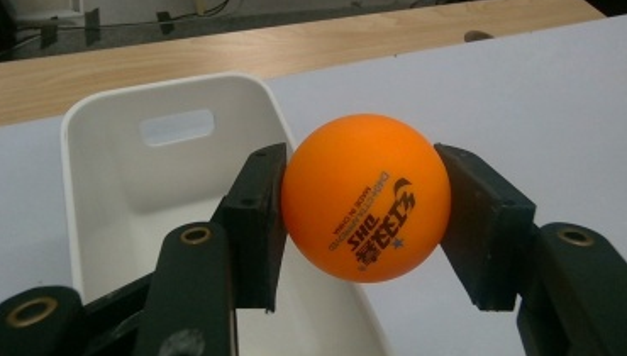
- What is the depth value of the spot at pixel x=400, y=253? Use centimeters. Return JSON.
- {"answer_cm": 8.4}
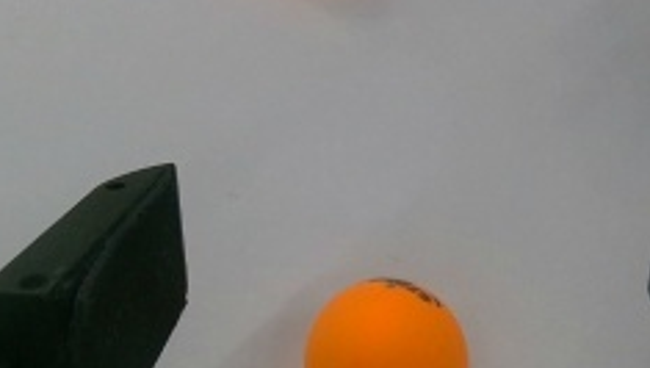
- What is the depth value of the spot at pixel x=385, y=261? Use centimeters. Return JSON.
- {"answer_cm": 19.2}
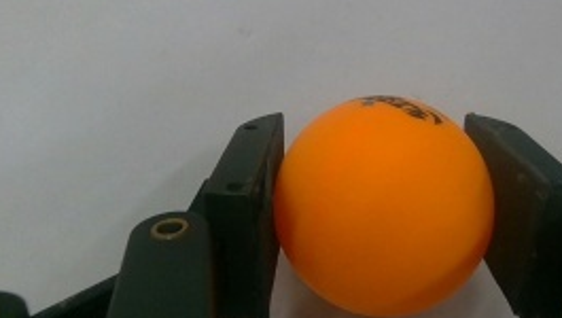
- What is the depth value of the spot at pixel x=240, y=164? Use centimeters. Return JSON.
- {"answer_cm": 8.3}
